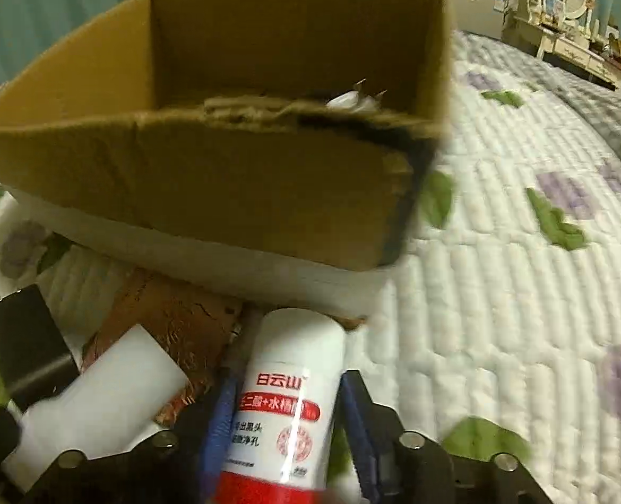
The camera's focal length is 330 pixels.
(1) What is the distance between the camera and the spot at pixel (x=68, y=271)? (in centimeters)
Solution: 16.7 cm.
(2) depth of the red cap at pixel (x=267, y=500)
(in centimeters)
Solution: 7.5 cm.
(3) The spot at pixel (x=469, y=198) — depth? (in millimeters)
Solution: 173 mm.
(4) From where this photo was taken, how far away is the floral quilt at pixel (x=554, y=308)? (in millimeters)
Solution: 126 mm.
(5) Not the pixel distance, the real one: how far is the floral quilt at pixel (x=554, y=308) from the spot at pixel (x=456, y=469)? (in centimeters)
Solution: 10.7 cm.
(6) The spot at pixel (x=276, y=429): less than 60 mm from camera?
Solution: No.
